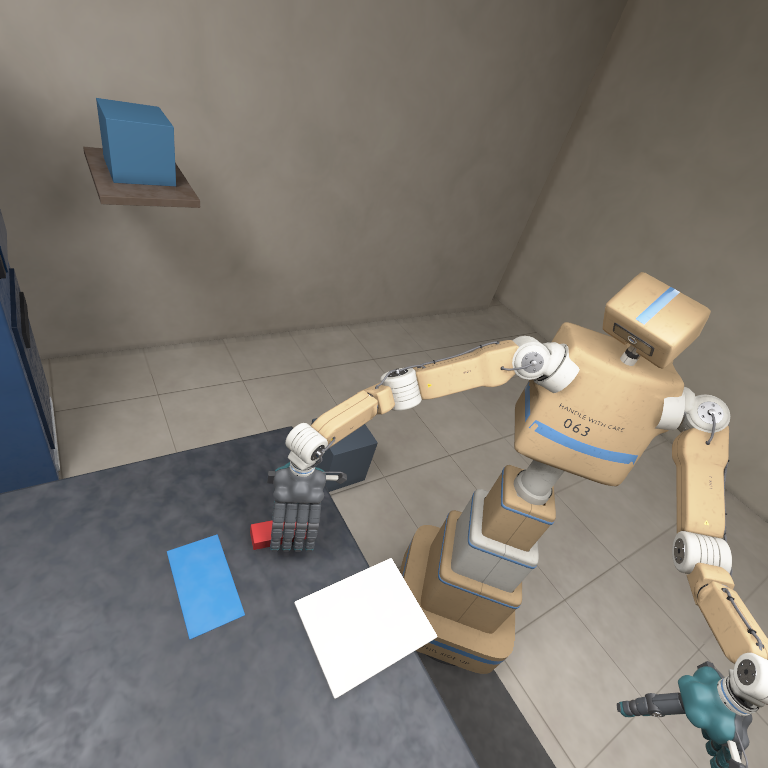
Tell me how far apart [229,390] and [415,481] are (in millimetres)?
1282

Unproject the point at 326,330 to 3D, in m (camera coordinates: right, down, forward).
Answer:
(-0.457, -0.426, 3.592)

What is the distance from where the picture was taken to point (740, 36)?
282.2cm

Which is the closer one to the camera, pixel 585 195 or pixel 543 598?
pixel 543 598

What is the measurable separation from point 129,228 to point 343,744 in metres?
2.528

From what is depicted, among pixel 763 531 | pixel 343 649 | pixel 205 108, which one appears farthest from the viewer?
pixel 763 531

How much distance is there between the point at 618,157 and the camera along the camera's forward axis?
3549 mm

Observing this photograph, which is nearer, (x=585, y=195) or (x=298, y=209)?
(x=298, y=209)

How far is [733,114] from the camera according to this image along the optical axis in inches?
114.77

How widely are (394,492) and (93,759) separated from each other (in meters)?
1.842

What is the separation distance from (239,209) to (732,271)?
324.8cm

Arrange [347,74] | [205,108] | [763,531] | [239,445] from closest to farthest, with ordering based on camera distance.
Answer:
[239,445]
[205,108]
[347,74]
[763,531]

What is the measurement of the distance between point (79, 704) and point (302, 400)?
213.7cm

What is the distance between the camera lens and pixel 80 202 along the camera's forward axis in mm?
2235

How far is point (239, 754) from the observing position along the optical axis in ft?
2.772

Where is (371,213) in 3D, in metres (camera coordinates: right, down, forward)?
(-0.087, -1.185, 3.139)

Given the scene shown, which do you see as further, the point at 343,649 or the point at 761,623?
the point at 761,623

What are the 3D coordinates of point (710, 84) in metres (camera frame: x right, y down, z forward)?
(2.161, -1.982, 2.988)

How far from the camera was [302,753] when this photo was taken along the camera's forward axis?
0.868 metres

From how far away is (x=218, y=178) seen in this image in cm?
248.6

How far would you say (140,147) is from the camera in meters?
1.673

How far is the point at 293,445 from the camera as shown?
101.1cm

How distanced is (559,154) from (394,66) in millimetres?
2033
